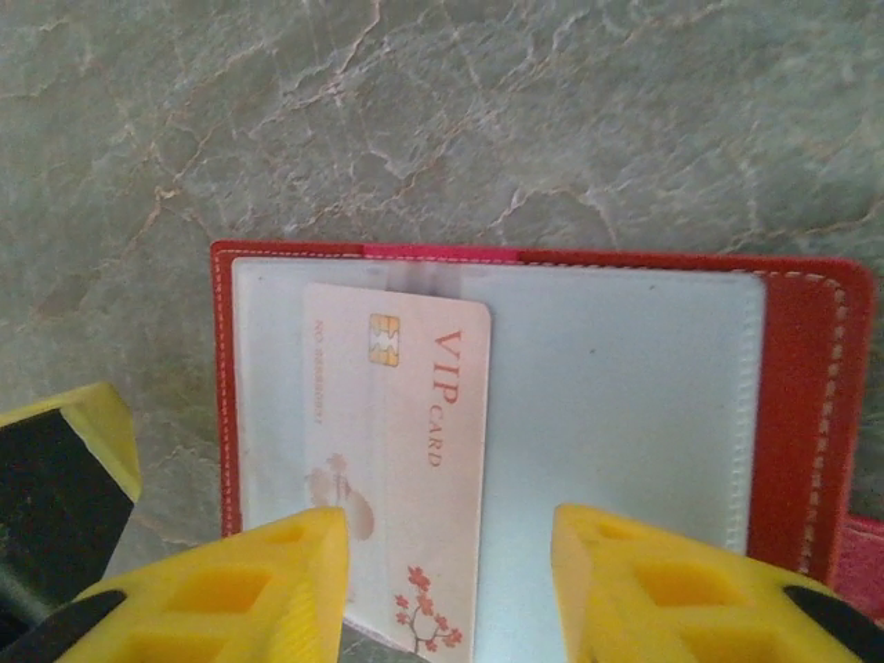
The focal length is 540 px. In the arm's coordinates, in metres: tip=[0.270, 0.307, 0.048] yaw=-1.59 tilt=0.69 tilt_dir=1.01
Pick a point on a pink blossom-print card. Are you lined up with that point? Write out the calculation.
Pink blossom-print card: pixel (394, 359)
Going straight down, the gripper lands at: (516, 483)
Error right in the image ≈ -0.031 m
Error up in the image ≈ 0.023 m
Image right, in the arm's axes = (cos(yaw), sin(yaw)) = (cos(-1.59), sin(-1.59)) = (-0.019, -1.000)
Image up, in the arm's axes = (-sin(yaw), cos(yaw)) = (1.000, -0.019)
Move = error right × image right + error up × image up = -0.031 × (-0.019, -1.000) + 0.023 × (1.000, -0.019) = (0.024, 0.031) m
New position = tip + move = (0.270, 0.307) + (0.024, 0.031) = (0.294, 0.338) m
Distance to move = √(0.024² + 0.031²) = 0.039 m
Lined up (within 0.02 m)? 0.039 ≥ 0.02, so no
